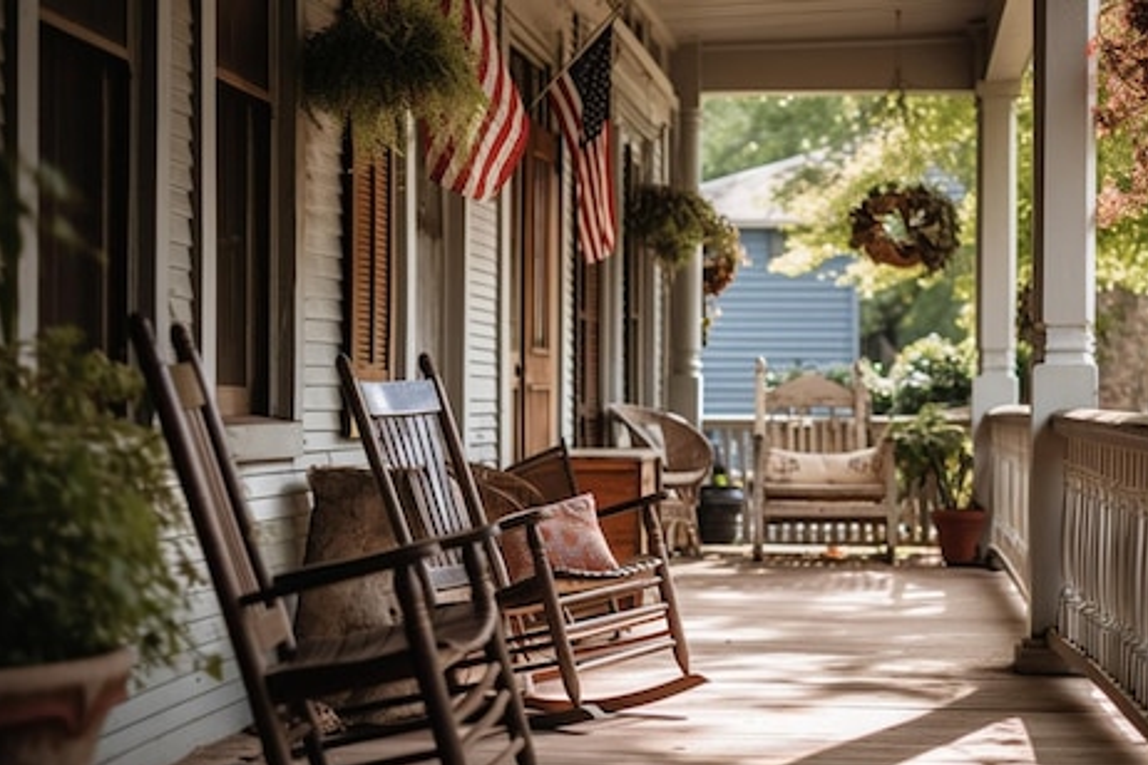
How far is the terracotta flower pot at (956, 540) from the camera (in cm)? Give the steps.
Endpoints: (960, 509), (960, 566)
Real span ≈ 30.9 cm
Apparent span = 566 − 509 = 57 px
Focal length ≈ 1800 px
Depth = focal length × real span / apparent span = 1800 × 30.9 / 57 = 975.8 cm
